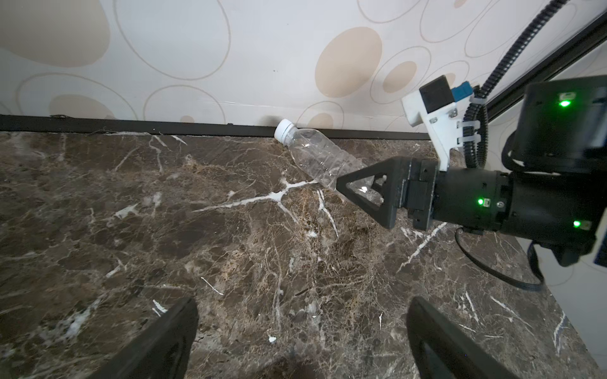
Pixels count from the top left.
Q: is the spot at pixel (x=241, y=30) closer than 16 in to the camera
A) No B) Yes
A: B
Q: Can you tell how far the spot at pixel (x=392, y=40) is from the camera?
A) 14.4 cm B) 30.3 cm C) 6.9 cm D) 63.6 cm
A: B
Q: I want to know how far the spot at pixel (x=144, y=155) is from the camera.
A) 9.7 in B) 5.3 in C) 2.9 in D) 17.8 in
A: A
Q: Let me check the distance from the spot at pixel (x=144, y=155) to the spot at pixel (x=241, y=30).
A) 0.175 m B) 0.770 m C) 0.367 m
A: A
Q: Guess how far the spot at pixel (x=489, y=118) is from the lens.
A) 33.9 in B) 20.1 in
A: B
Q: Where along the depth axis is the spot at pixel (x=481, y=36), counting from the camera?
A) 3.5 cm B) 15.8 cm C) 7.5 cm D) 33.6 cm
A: D
